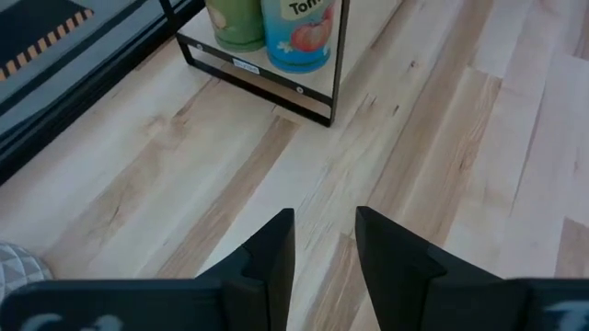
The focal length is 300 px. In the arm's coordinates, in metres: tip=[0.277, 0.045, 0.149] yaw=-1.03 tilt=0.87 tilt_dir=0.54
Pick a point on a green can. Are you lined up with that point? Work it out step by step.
Green can: pixel (236, 23)
Going straight down, the gripper lands at: (308, 287)
Offset right in the image ~ -0.070 m
Offset up in the image ~ 0.229 m
Image right, in the arm's axes = (cos(yaw), sin(yaw)) = (cos(-1.03), sin(-1.03)) = (0.515, -0.857)
Image up, in the arm's axes = (-sin(yaw), cos(yaw)) = (0.857, 0.515)
Move = offset right * image right + offset up * image up = -0.070 * (0.515, -0.857) + 0.229 * (0.857, 0.515) = (0.160, 0.178) m
Goal = tip + move = (0.277, 0.045) + (0.160, 0.178) = (0.437, 0.223) m
Distance to move = sqrt(0.160**2 + 0.178**2) = 0.239 m
Lined up (within 0.02 m)? 0.239 >= 0.02, so no
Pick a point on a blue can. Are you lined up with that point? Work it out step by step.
Blue can: pixel (300, 37)
Going straight down, the gripper lands at: (308, 287)
Offset right in the image ~ -0.008 m
Offset up in the image ~ 0.195 m
Image right, in the arm's axes = (cos(yaw), sin(yaw)) = (cos(-1.03), sin(-1.03)) = (0.515, -0.857)
Image up, in the arm's axes = (-sin(yaw), cos(yaw)) = (0.857, 0.515)
Move = offset right * image right + offset up * image up = -0.008 * (0.515, -0.857) + 0.195 * (0.857, 0.515) = (0.163, 0.107) m
Goal = tip + move = (0.277, 0.045) + (0.163, 0.107) = (0.440, 0.152) m
Distance to move = sqrt(0.163**2 + 0.107**2) = 0.195 m
Lined up (within 0.02 m)? 0.195 >= 0.02, so no
